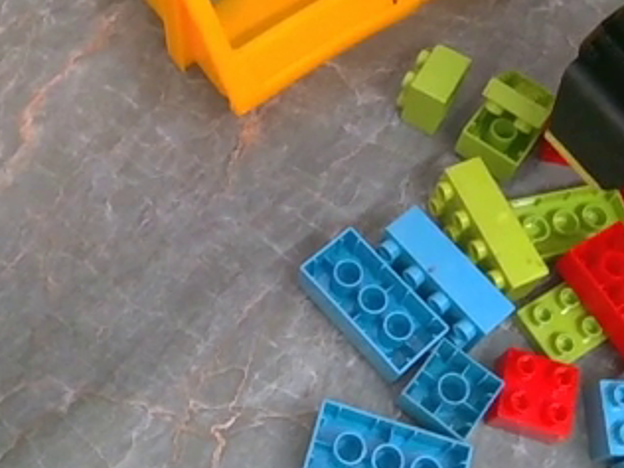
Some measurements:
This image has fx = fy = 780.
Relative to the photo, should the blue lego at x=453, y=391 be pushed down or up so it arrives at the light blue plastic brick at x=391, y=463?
down
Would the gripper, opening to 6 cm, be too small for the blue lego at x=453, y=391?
nope
